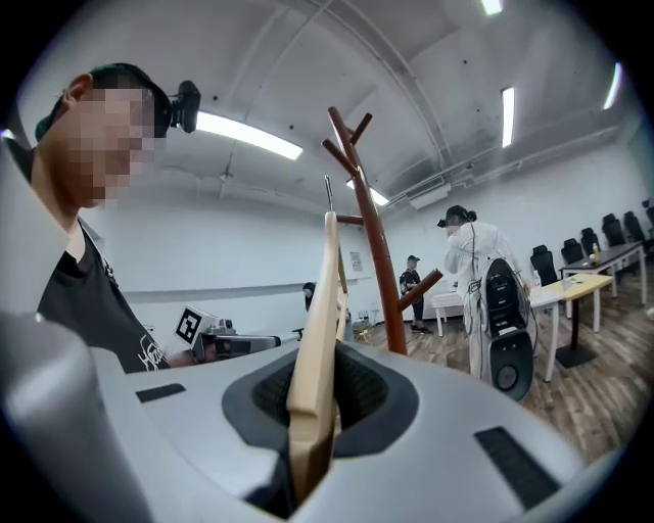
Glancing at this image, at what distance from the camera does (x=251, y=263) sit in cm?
239.9

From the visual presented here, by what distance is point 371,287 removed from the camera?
4375 millimetres

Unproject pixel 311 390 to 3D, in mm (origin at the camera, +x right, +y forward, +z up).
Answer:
(-9, 67, -67)

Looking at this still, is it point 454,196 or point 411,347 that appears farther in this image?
point 454,196

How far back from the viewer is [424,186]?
2.798 meters

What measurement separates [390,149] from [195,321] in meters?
3.259

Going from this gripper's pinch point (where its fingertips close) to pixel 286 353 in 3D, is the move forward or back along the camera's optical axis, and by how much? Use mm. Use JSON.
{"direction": "back", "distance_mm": 23}

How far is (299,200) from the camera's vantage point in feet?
9.275

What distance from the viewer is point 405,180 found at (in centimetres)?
311.1

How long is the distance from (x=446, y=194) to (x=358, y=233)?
2536mm

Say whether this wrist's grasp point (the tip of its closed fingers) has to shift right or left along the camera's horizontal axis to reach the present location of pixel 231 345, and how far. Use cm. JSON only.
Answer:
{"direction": "left", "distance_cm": 14.5}

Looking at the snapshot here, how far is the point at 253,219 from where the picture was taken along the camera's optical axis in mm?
2553

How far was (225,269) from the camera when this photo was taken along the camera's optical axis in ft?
6.885

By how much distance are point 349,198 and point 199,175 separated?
292.9cm

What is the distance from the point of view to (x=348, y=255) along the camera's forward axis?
4012mm

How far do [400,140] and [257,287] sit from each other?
3.482 meters

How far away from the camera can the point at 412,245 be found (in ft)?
12.007

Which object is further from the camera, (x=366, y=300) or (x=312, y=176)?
(x=366, y=300)

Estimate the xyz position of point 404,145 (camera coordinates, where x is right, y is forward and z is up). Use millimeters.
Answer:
(1348, 2177, 2085)

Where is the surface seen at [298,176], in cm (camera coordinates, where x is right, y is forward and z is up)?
(-51.4, 250.1, 154.5)

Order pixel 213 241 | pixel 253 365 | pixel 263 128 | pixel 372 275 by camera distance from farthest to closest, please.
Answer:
pixel 372 275
pixel 213 241
pixel 263 128
pixel 253 365

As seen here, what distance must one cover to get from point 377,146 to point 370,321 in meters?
4.004

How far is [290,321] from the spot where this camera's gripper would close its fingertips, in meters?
2.821

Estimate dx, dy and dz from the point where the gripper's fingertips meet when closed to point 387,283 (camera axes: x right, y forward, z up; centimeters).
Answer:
(10.5, 13.6, 2.0)

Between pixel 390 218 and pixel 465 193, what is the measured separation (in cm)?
200.8

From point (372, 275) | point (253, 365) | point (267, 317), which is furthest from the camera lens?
point (372, 275)

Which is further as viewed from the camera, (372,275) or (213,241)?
(372,275)
